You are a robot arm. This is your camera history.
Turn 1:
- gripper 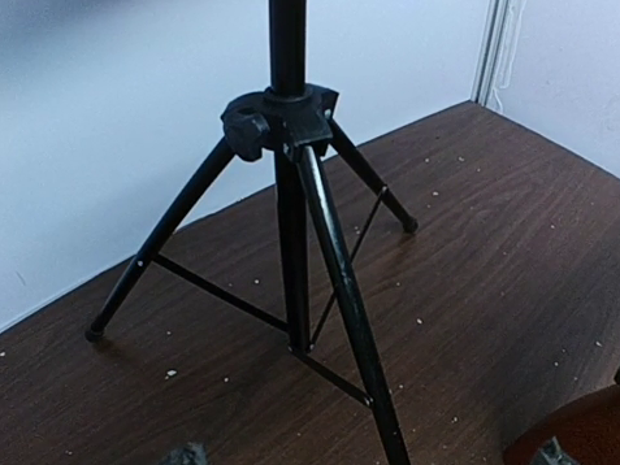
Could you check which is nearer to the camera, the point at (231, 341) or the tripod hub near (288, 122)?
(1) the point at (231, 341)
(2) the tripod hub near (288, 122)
(2)
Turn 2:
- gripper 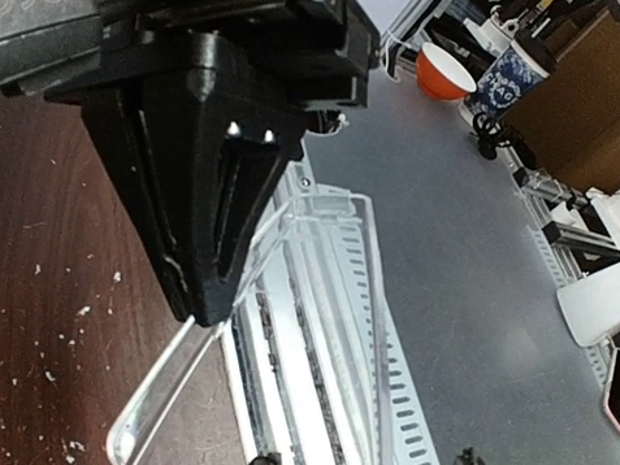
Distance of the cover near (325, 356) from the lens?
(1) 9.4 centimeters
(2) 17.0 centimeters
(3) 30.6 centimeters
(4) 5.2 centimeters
(3)
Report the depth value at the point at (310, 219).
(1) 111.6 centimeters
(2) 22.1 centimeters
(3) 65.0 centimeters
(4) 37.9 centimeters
(4)
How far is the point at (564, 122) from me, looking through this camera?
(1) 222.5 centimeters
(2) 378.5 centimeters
(1)
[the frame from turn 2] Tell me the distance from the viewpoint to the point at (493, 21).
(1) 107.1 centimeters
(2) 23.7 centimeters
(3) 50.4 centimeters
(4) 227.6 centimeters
(1)
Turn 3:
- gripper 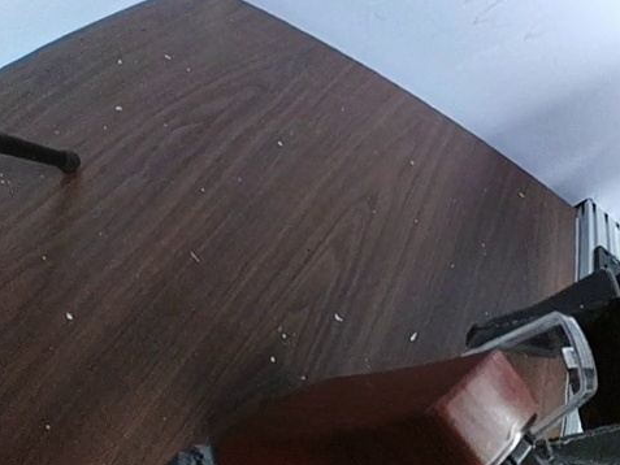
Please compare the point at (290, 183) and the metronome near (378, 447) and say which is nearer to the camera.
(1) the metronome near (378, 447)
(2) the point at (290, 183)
(1)
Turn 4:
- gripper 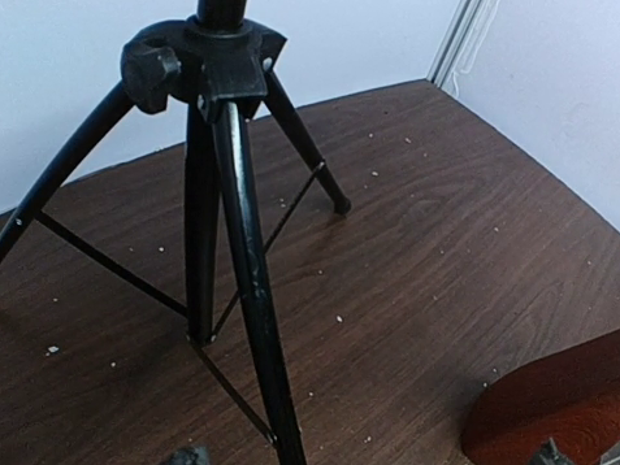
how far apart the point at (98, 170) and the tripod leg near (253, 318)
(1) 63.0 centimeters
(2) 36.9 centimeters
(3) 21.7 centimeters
(2)
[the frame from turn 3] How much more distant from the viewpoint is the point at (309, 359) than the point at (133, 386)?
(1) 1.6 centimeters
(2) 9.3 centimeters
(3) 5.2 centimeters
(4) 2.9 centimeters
(3)
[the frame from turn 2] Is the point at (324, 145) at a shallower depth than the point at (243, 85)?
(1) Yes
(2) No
(2)
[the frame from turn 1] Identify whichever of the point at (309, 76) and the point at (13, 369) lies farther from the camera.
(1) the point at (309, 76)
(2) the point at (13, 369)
(1)
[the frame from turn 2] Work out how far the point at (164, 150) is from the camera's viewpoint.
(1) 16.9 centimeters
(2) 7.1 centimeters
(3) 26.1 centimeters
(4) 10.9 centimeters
(4)
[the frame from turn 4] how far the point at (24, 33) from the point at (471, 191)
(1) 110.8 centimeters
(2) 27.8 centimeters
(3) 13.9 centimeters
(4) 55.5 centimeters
(4)
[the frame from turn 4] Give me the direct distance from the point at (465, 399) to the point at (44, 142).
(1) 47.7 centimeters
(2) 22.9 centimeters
(1)
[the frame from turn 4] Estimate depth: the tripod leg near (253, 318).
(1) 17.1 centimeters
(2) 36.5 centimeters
(1)
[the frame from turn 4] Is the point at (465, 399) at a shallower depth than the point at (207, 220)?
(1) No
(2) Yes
(1)
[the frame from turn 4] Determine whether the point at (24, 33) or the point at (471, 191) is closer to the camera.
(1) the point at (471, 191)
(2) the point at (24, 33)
(2)
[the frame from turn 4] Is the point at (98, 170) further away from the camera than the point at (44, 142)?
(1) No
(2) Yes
(2)
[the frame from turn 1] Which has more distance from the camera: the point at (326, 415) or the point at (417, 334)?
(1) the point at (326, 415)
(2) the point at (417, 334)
(2)
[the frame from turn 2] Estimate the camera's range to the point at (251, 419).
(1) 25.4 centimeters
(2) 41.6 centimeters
(1)
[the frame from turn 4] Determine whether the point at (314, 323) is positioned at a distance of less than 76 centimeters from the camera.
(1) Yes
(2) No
(1)
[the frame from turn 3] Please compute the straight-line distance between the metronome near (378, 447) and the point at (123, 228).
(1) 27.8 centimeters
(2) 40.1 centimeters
(1)
